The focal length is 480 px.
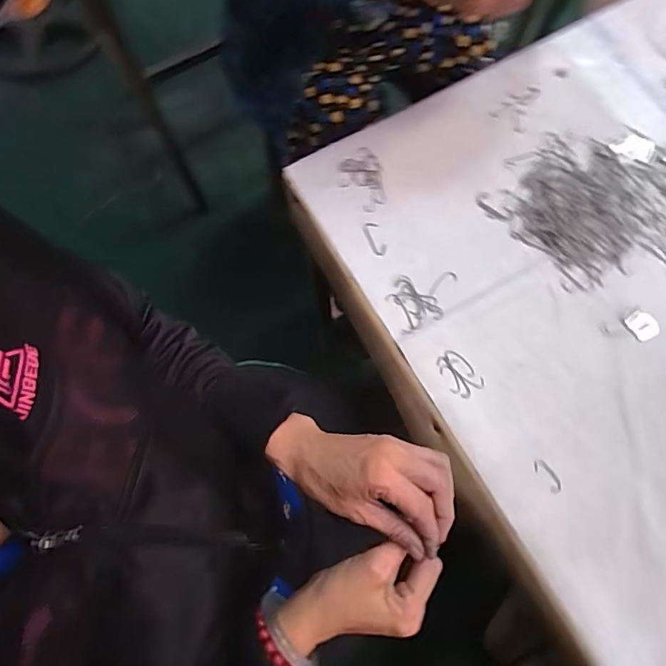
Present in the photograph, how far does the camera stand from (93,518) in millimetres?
259

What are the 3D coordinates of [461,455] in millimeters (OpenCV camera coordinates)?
(131, 124, 486)

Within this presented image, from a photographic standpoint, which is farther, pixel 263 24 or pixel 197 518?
pixel 263 24

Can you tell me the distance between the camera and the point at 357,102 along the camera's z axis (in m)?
0.743

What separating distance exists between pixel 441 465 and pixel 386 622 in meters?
0.118

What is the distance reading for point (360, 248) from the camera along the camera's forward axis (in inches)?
21.85

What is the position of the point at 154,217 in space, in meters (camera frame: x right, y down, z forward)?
(-0.614, -0.397, 1.644)

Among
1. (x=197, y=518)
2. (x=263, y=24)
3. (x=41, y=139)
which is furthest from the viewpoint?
(x=41, y=139)

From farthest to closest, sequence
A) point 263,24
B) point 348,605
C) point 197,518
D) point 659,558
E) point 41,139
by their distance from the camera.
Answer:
point 41,139 → point 263,24 → point 659,558 → point 348,605 → point 197,518

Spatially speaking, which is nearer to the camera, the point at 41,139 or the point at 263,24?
the point at 263,24

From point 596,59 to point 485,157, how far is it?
0.677ft

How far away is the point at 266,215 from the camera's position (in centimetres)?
155.9

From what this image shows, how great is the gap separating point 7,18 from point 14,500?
2265 millimetres

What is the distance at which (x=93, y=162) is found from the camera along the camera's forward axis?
1707 millimetres

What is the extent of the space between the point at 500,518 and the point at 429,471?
169mm

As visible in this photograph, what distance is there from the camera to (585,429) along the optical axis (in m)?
0.498

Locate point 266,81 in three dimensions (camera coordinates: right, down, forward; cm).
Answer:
(-10.4, -39.7, 75.7)

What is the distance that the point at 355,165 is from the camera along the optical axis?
58.9 cm

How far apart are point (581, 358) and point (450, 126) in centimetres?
31.9

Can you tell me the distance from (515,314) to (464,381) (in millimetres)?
97

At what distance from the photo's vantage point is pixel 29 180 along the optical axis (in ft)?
5.863

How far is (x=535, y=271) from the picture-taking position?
0.543 meters

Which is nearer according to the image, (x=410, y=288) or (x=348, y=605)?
(x=348, y=605)
